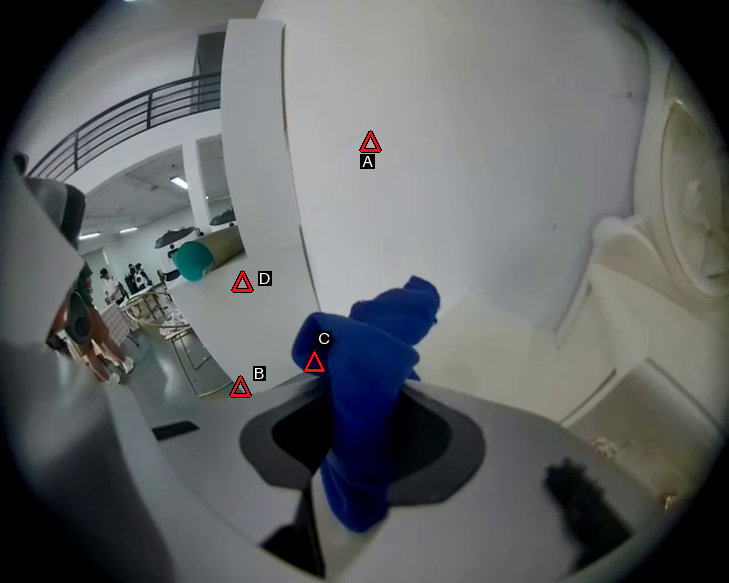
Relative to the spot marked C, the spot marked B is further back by sixty-seven centimetres.
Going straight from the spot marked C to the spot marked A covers thirty-four centimetres.
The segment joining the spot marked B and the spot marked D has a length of sixty-three centimetres.
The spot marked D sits sixty-two centimetres from the camera.
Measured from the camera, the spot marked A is twenty-four centimetres away.
